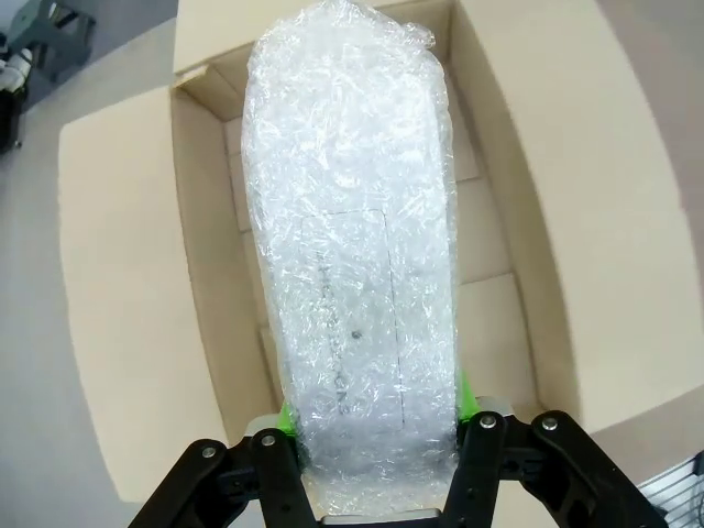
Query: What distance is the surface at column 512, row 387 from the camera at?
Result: Around 33.8 centimeters.
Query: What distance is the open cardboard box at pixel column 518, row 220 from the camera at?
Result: Around 29.5 centimeters.
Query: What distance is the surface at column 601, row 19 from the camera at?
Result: Around 23.1 centimeters.
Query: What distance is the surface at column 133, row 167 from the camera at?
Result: Around 28.3 centimeters.
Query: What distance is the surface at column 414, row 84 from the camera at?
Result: Around 8.8 centimeters.
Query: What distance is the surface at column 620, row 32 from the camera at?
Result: Around 32.9 centimeters.
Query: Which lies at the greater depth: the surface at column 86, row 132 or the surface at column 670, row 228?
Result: The surface at column 86, row 132 is more distant.
